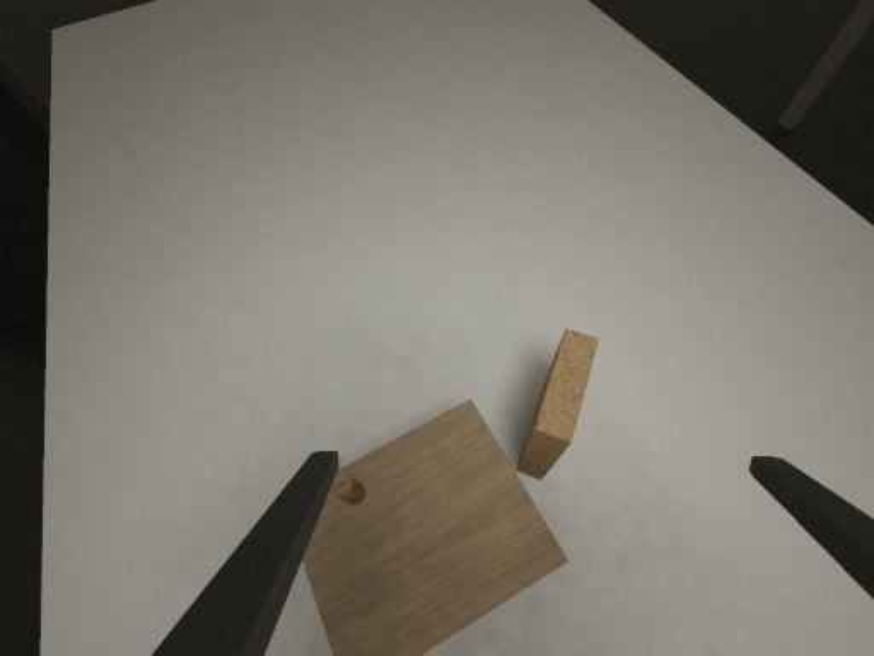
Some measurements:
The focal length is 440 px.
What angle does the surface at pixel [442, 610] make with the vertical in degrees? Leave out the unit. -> 90
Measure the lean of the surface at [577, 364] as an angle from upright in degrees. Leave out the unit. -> 90
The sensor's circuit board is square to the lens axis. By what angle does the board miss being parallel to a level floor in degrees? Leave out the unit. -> 29
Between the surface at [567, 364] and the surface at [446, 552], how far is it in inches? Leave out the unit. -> 5
